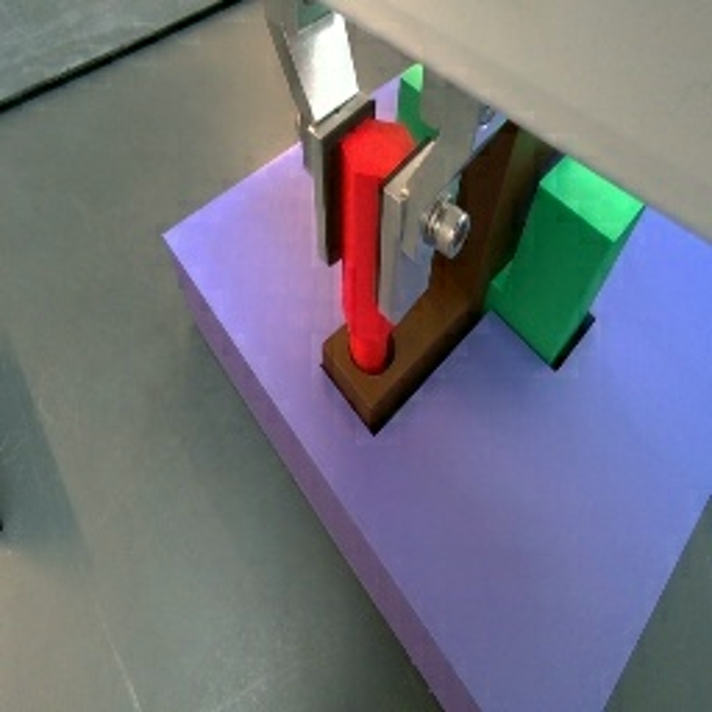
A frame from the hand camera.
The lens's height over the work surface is 211 millimeters.
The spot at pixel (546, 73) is 176 millimeters above the work surface.
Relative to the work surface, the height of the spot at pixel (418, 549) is 55 millimeters.
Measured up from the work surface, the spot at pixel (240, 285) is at 54 millimeters.
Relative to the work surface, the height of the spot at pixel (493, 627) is 55 millimeters.
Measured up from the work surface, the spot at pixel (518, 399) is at 55 millimeters.
